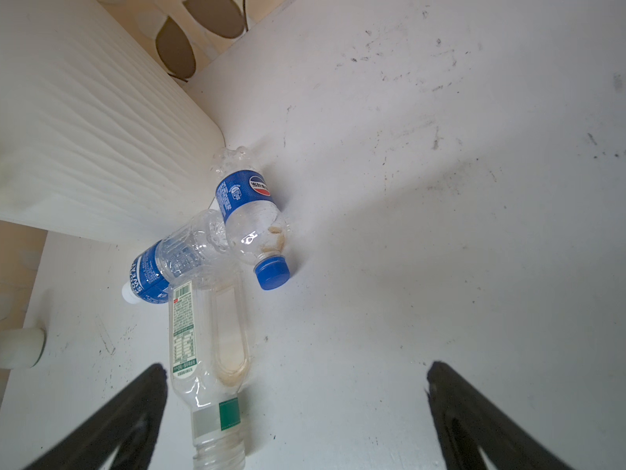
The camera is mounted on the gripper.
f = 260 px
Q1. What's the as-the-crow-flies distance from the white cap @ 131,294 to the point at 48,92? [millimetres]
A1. ~216 millimetres

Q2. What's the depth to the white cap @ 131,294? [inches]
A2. Estimated at 12.5 inches.

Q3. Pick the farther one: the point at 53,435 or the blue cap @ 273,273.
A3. It would be the point at 53,435.

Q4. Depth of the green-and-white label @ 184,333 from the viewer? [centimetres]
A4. I'd estimate 23.4 centimetres.

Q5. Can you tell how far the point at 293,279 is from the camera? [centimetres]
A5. Roughly 26.7 centimetres.

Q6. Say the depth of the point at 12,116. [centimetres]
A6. It's roughly 18.0 centimetres from the lens.

